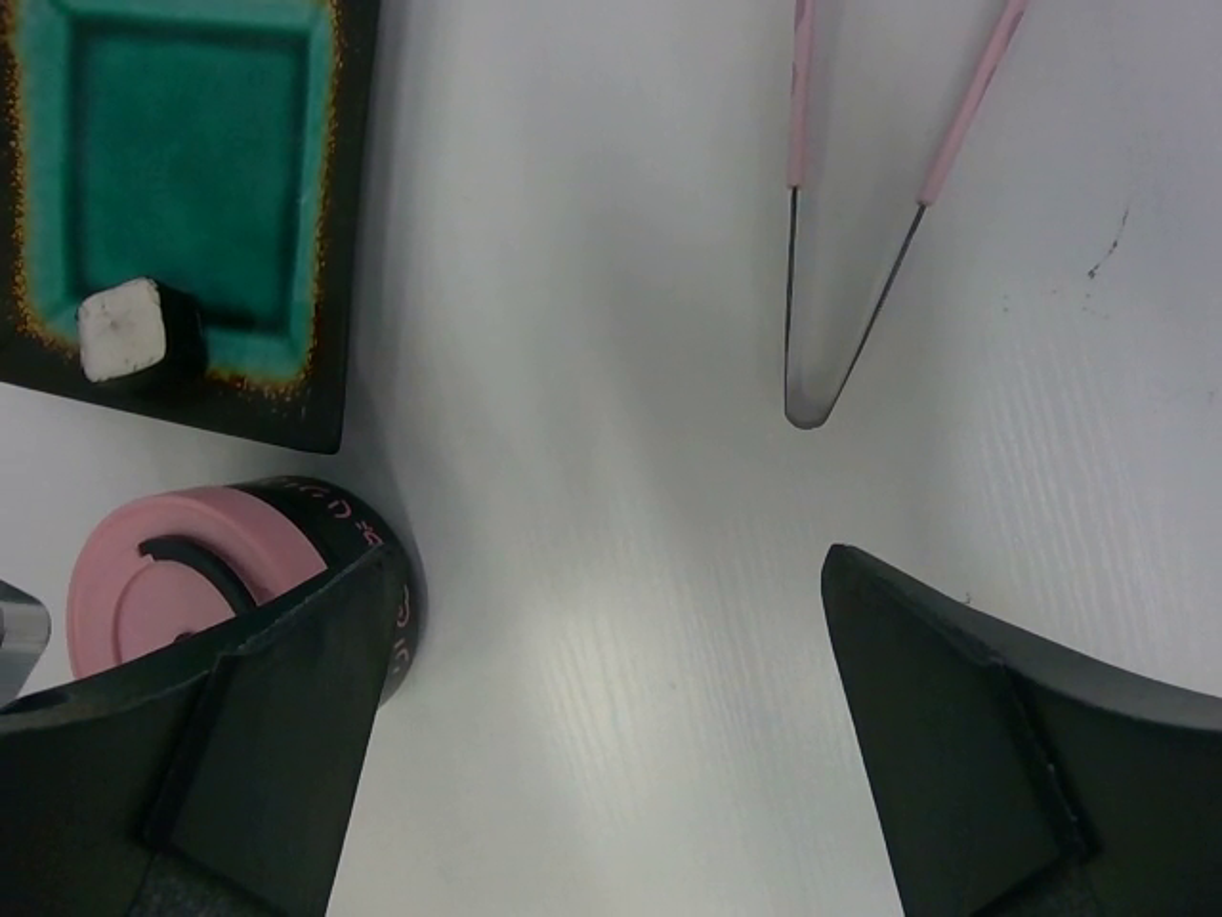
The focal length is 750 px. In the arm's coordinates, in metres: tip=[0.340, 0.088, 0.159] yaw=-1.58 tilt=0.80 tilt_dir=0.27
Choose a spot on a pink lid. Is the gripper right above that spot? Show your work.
Pink lid: pixel (134, 602)
Where the gripper would land: (719, 475)
Error right in the picture ≈ -0.210 m
Error up in the picture ≈ -0.045 m
Picture right, in the arm's axes = (cos(yaw), sin(yaw)) = (cos(-1.58), sin(-1.58)) = (-0.009, -1.000)
Picture up, in the arm's axes = (-sin(yaw), cos(yaw)) = (1.000, -0.009)
Move = error right × picture right + error up × picture up = -0.210 × (-0.009, -1.000) + (-0.045) × (1.000, -0.009) = (-0.043, 0.210) m
New position = tip + move = (0.340, 0.088) + (-0.043, 0.210) = (0.297, 0.298) m
Distance to move = √((-0.043)² + 0.210²) = 0.214 m
Lined up (within 0.02 m)? 0.214 ≥ 0.02, so no
